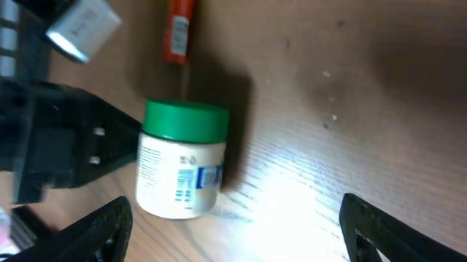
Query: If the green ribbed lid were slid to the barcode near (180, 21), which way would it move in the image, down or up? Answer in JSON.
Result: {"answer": "up"}
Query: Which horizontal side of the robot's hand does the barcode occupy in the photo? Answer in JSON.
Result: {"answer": "left"}
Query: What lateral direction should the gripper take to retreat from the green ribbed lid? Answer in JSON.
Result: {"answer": "right"}
